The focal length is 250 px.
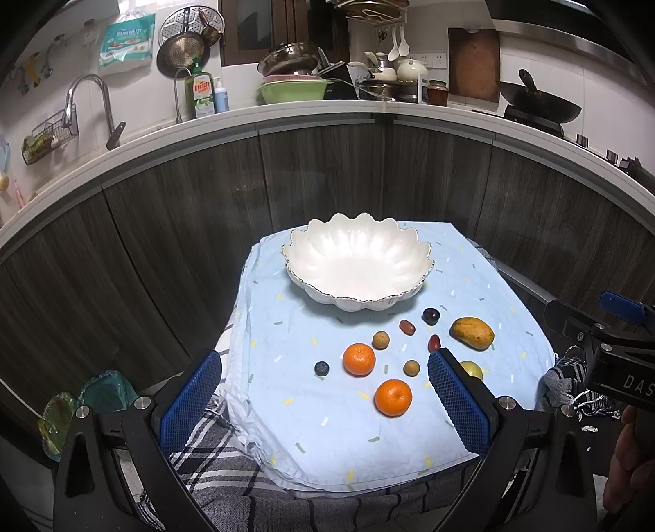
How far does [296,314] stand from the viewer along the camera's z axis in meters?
0.426

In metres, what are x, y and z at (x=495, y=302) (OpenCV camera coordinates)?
(0.335, 0.047, 0.410)

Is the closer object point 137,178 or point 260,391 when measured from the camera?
point 260,391

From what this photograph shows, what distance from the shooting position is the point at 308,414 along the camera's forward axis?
286 millimetres

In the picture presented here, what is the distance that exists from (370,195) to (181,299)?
705mm

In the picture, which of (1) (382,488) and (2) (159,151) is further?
(2) (159,151)

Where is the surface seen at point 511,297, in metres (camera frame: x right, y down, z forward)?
(0.382, 0.040, 0.412)

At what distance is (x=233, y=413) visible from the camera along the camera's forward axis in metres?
0.256

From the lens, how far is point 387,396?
26.8cm

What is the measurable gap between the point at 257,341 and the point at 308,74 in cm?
98.7

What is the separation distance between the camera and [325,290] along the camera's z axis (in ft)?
1.516

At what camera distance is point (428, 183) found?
0.695 meters

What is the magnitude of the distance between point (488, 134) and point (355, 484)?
0.745 metres

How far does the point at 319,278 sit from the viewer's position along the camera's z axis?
1.607 ft

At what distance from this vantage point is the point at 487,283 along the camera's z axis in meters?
0.453

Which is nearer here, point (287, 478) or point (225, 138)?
point (287, 478)

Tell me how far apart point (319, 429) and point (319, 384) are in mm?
68
